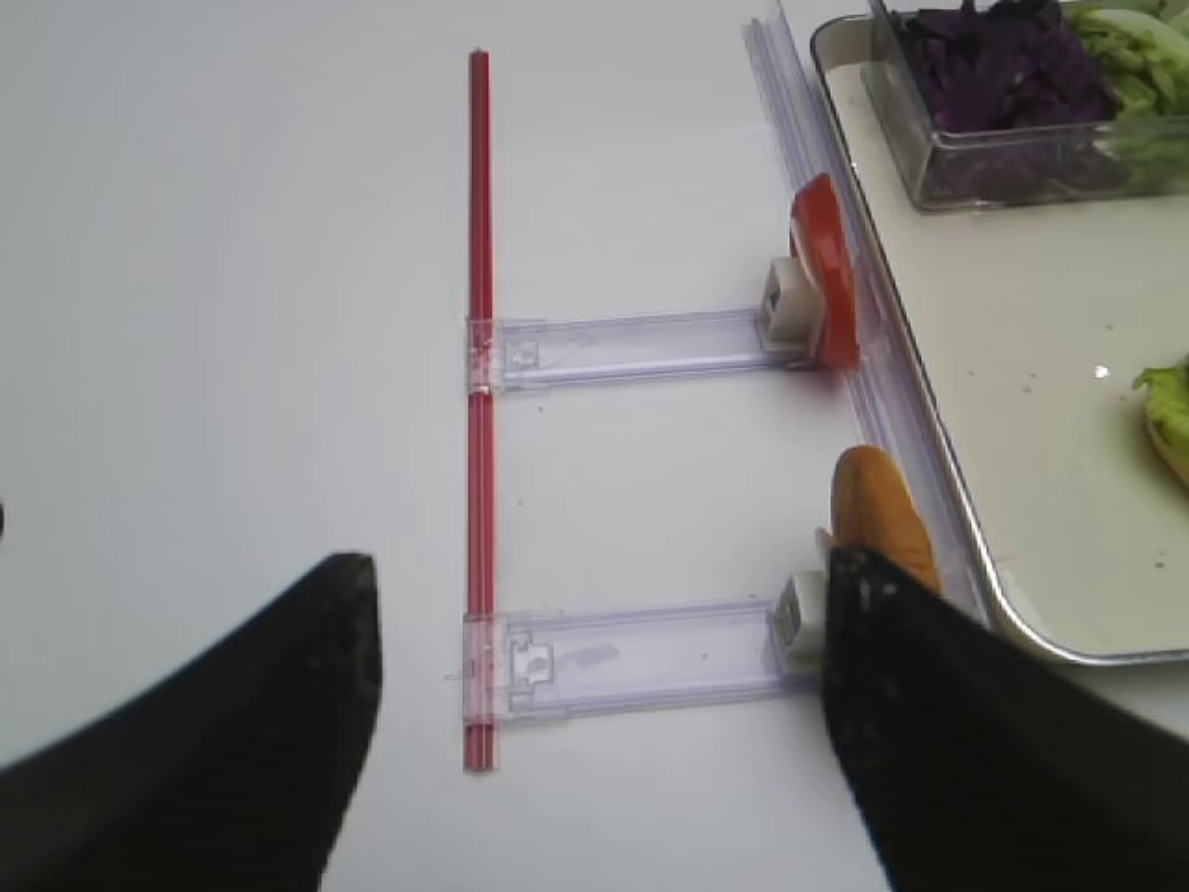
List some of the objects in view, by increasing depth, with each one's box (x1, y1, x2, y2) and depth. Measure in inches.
- brown bread roll: [830, 446, 940, 593], 10.6 in
- red strip: [464, 50, 496, 773], 12.5 in
- clear plastic rail: [464, 600, 819, 725], 13.1 in
- red plastic piece: [791, 173, 860, 370], 14.8 in
- white plastic block: [760, 256, 825, 348], 15.1 in
- clear plastic rail: [470, 307, 808, 392], 16.2 in
- white tray: [814, 19, 1189, 663], 16.2 in
- clear plastic container: [864, 0, 1189, 210], 17.1 in
- purple lettuce: [895, 0, 1126, 203], 18.0 in
- green lettuce: [1068, 7, 1189, 186], 18.2 in

